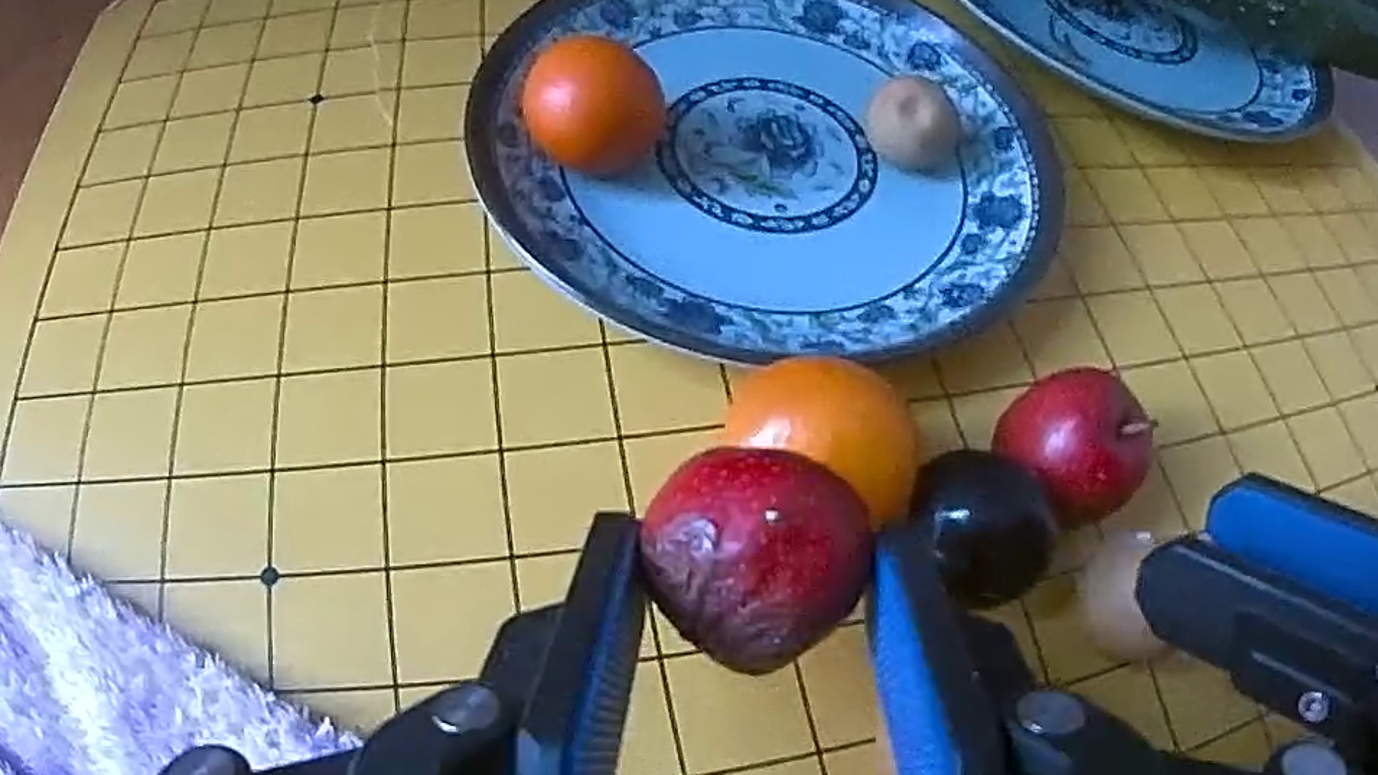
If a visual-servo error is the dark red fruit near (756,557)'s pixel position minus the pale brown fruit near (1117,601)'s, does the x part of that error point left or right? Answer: left
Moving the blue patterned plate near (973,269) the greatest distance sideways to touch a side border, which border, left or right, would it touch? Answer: left
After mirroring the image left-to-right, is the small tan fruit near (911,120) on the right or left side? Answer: left
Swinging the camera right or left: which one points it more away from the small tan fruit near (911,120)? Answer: left
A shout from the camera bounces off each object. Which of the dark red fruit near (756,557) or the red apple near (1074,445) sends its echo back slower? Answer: the red apple
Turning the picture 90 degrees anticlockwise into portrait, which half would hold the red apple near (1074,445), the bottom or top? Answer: top
